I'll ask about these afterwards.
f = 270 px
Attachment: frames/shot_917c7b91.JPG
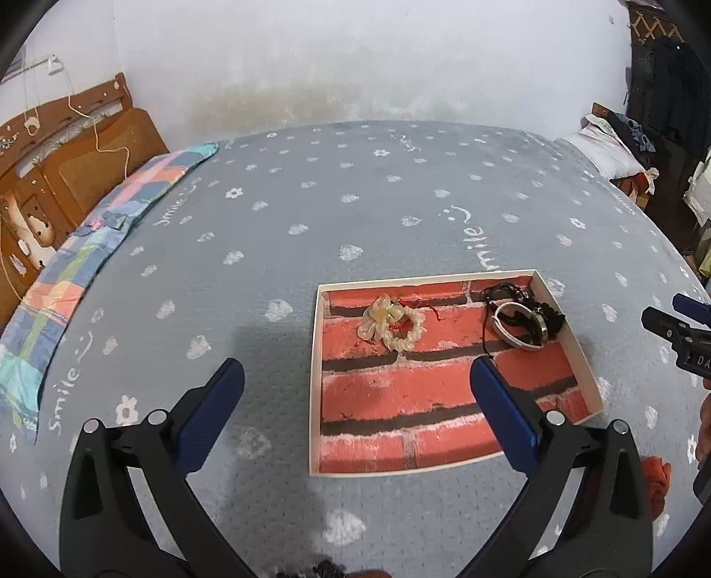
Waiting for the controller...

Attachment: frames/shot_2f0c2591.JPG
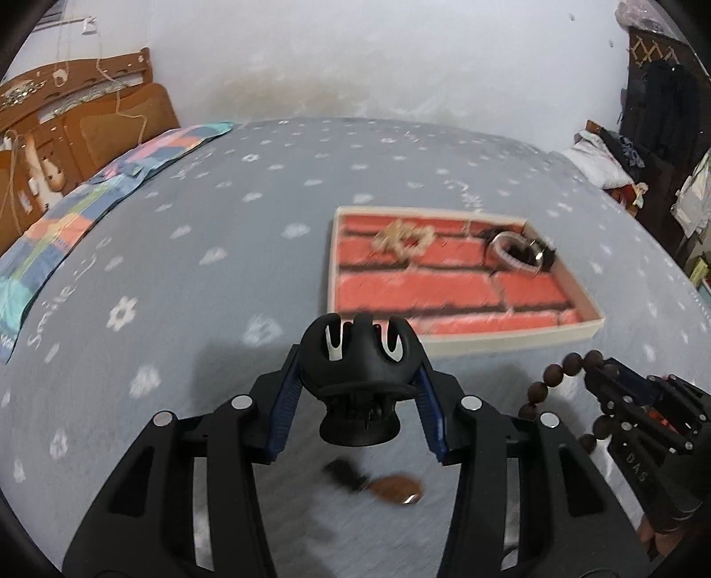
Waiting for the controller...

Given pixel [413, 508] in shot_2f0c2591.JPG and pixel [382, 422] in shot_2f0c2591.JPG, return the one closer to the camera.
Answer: Pixel [382, 422] in shot_2f0c2591.JPG
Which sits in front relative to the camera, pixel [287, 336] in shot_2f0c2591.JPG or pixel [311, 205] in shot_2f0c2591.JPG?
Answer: Pixel [287, 336] in shot_2f0c2591.JPG
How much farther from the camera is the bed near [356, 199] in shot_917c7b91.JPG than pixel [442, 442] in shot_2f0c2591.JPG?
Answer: 52.7 centimeters
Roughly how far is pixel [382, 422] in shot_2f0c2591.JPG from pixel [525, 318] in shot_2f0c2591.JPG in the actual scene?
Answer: 27.0 centimeters
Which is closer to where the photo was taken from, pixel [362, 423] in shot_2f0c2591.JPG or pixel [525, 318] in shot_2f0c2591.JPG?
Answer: Pixel [362, 423] in shot_2f0c2591.JPG
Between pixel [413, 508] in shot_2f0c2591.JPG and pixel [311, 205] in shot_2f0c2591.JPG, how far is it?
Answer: 45.7 centimeters
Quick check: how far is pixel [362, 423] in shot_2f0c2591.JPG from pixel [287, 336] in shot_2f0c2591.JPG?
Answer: 18.4 centimeters
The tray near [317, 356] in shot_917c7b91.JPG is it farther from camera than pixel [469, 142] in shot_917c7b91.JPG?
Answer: No
